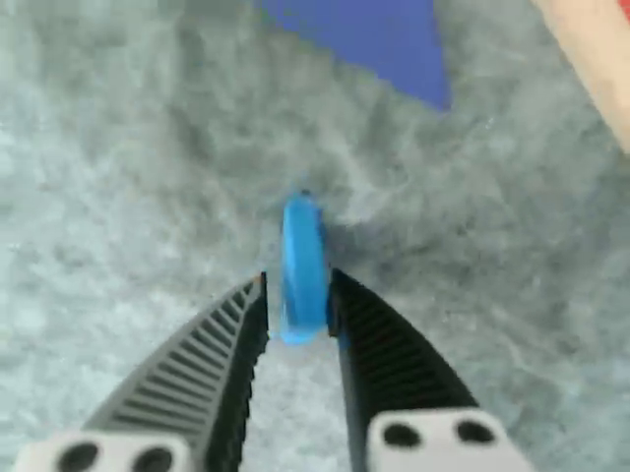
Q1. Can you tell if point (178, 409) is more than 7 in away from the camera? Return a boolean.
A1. false

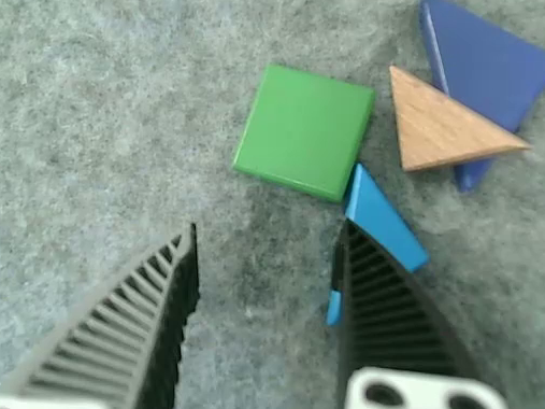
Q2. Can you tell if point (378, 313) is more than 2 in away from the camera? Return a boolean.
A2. true

